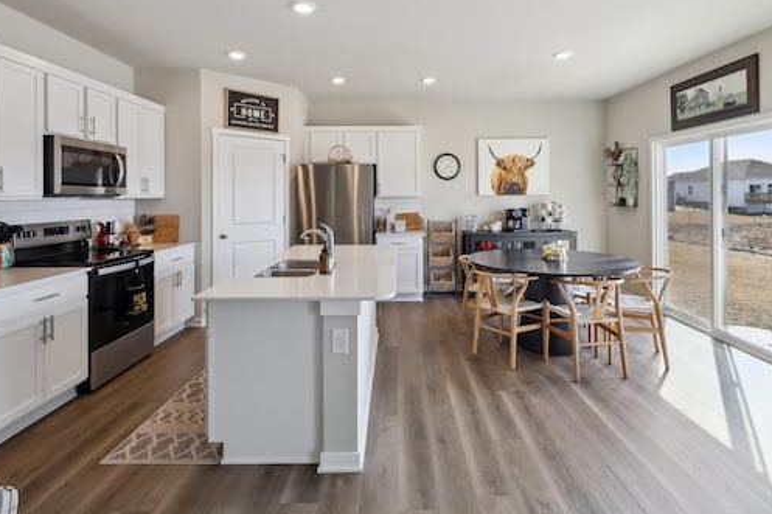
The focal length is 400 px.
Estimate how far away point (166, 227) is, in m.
4.16
